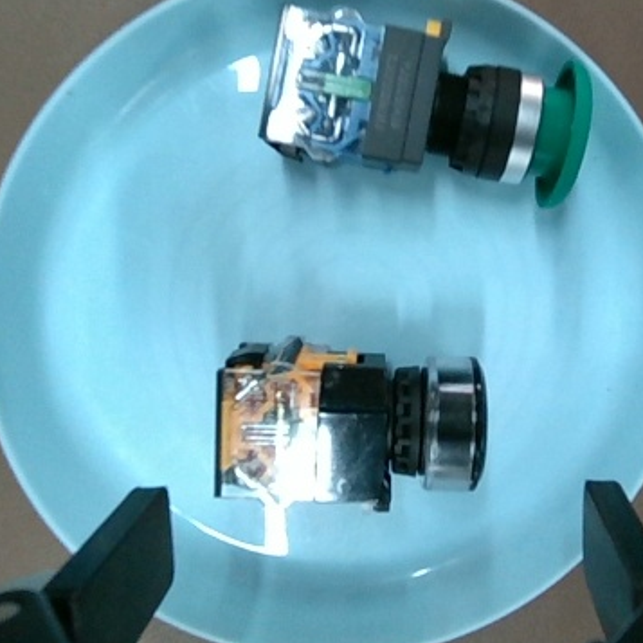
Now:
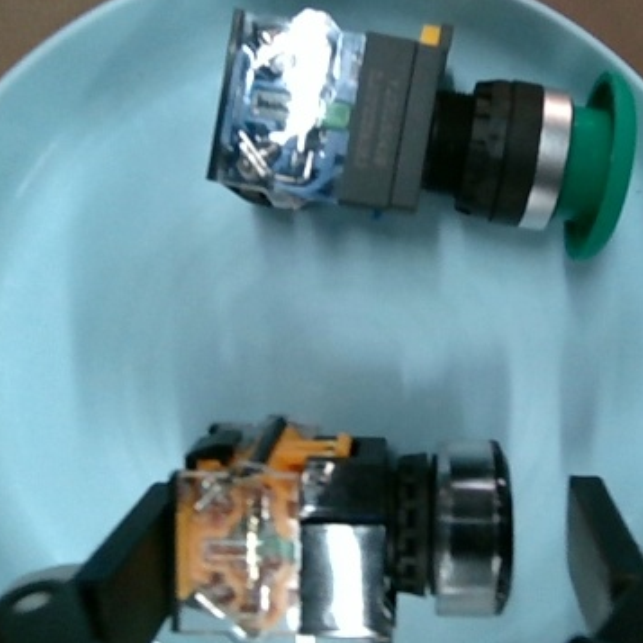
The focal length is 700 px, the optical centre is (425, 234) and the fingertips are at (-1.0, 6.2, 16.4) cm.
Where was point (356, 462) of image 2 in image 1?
[363, 367]
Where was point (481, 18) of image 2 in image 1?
[472, 16]
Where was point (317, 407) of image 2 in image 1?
[329, 330]
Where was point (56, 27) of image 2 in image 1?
[132, 16]
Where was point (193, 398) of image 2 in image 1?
[229, 319]
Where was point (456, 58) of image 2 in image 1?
[451, 47]
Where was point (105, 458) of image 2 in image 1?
[156, 368]
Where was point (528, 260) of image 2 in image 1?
[505, 211]
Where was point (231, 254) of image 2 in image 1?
[265, 201]
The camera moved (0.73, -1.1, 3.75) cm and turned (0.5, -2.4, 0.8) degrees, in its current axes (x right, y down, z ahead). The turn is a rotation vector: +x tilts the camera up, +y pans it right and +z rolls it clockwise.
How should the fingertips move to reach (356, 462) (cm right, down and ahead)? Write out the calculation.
Same point in image 1: (363, 367)
Lens distortion: small
Corrected for the turn = (363, 367) rotated by (-0.5, 2.4, -0.8) degrees = (394, 374)
Shift in y = 374 - 462 = -88 px
Pixels from centre = 374 - 234 = 140 px
Depth = (focal length × move down - pixels from centre × move ahead) / shift = (700 × (-1.1) - 140 × 3.75) / (-88) = (-770 - 525) / (-88) = -1295 / (-88) = 14.7 cm
Right of the camera = (x - centre x) × depth / focal length = (356 - 425) × 14.7 / 700 = -1.4 cm
Down from the camera = (y - centre y) × depth / focal length = (462 - 234) × 14.7 / 700 = 4.8 cm
From the fingertips = (right, down, depth) - fingertips = (-1.4, 4.8, 14.7) - (-1.0, 6.2, 16.4) = (-0.4, -1.4, -1.7) cm
If I closed now, would that point be between the fingertips? maybe
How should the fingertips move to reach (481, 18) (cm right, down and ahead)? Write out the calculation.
Same point in image 1: (472, 16)
Lens distortion: small
Corrected for the turn = (472, 16) rotated by (-0.5, 2.4, -0.8) degrees = (498, 21)
Shift in x = 498 - 481 = 17 px
Pixels from centre = 498 - 425 = 73 px
Depth = (focal length × move right - pixels from centre × move ahead) / shift = (700 × 0.73 - 73 × 3.75) / 17 = (511 - 273.75) / 17 = 237.25 / 17 = 14.0 cm
Right of the camera = (x - centre x) × depth / focal length = (481 - 425) × 14.0 / 700 = 1.1 cm
Down from the camera = (y - centre y) × depth / focal length = (18 - 234) × 14.0 / 700 = -4.3 cm
From the fingertips = (right, down, depth) - fingertips = (1.1, -4.3, 14.0) - (-1.0, 6.2, 16.4) = (2.1, -10.5, -2.4) cm
If I closed now, would that point be between the fingertips? no
